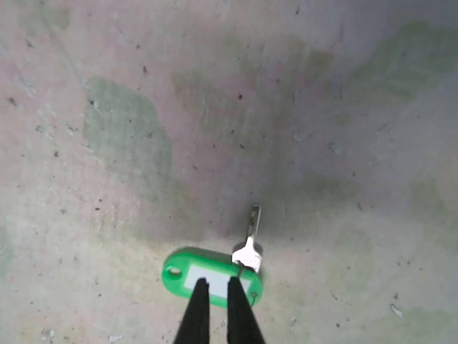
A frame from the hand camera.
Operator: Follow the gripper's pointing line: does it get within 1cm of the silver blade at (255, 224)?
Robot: No.
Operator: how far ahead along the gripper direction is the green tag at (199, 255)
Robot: 21mm.
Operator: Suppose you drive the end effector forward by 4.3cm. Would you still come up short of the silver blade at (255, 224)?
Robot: No.
